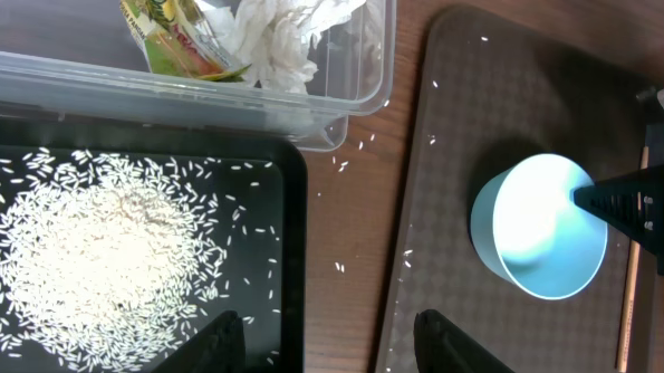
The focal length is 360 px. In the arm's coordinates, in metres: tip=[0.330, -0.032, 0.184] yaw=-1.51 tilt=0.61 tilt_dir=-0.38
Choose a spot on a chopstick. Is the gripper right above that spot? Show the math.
Chopstick: at (629, 285)
Spot straight below the gripper: (253, 265)
Offset right in the picture ~ 0.387 m
Offset up in the picture ~ -0.027 m
Picture right, in the arm's axes = (cos(yaw), sin(yaw)) = (cos(-1.51), sin(-1.51)) = (0.061, -0.998)
Picture up, in the arm's axes = (-sin(yaw), cos(yaw)) = (0.998, 0.061)
Move = offset right * picture right + offset up * picture up = 0.387 * (0.061, -0.998) + (-0.027) * (0.998, 0.061) = (-0.003, -0.388) m
New position = tip + move = (0.330, -0.032) + (-0.003, -0.388) = (0.327, -0.420) m
Length of the move = sqrt((-0.003)**2 + (-0.388)**2) = 0.388 m
Lined up (within 0.02 m)? 0.388 >= 0.02, so no
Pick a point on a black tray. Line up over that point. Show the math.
Black tray: at (0, 139)
Spot straight below the gripper: (253, 265)
Offset right in the picture ~ -0.165 m
Offset up in the picture ~ 0.083 m
Picture right, in the arm's axes = (cos(yaw), sin(yaw)) = (cos(-1.51), sin(-1.51)) = (0.061, -0.998)
Picture up, in the arm's axes = (-sin(yaw), cos(yaw)) = (0.998, 0.061)
Move = offset right * picture right + offset up * picture up = -0.165 * (0.061, -0.998) + 0.083 * (0.998, 0.061) = (0.073, 0.170) m
New position = tip + move = (0.330, -0.032) + (0.073, 0.170) = (0.403, 0.138) m
Length of the move = sqrt(0.073**2 + 0.170**2) = 0.185 m
Lined up already (within 0.02 m)? 0.185 >= 0.02, so no
